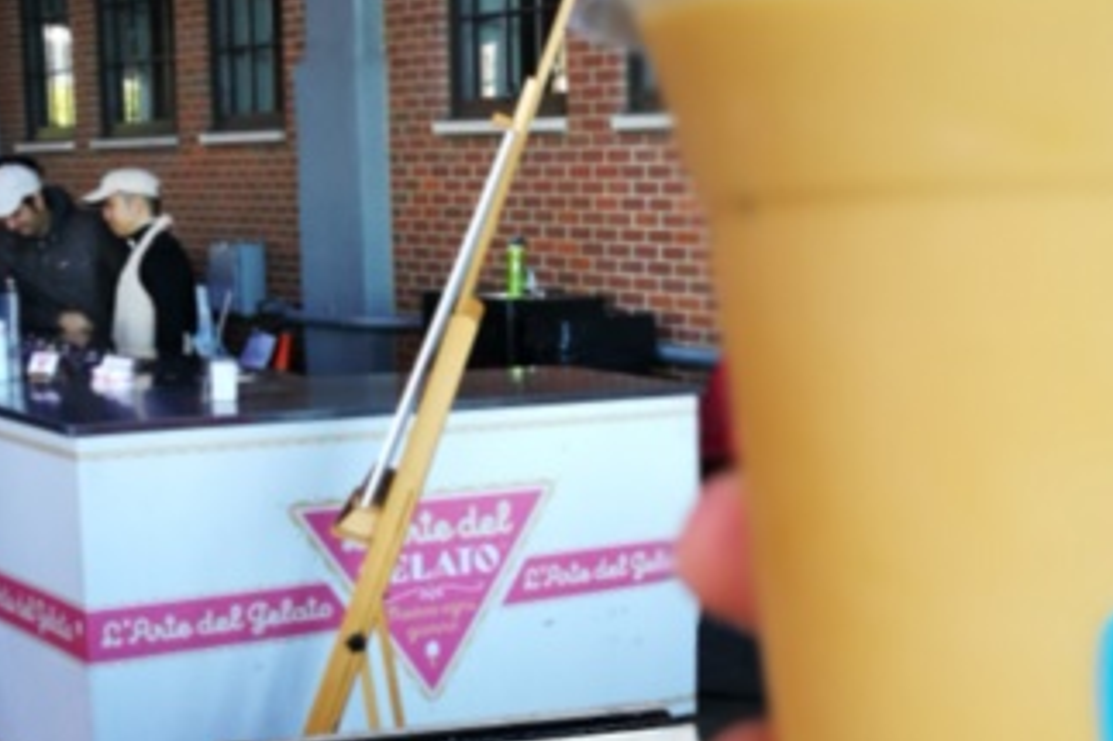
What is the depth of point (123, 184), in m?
6.44
